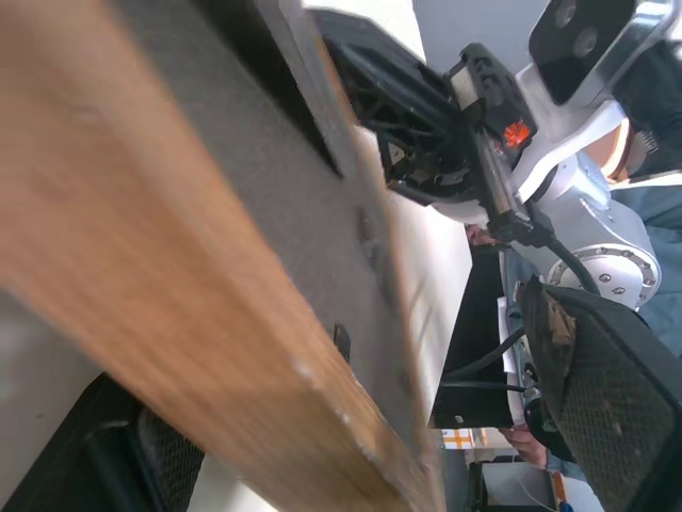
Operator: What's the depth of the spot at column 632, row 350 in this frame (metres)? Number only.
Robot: 0.062
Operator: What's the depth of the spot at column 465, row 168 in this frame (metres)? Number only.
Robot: 0.173
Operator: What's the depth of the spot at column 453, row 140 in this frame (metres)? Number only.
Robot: 0.161
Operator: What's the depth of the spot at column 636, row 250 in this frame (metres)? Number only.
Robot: 0.221
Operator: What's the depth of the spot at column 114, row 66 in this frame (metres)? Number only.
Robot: 0.048
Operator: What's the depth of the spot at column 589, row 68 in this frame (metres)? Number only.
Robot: 0.135
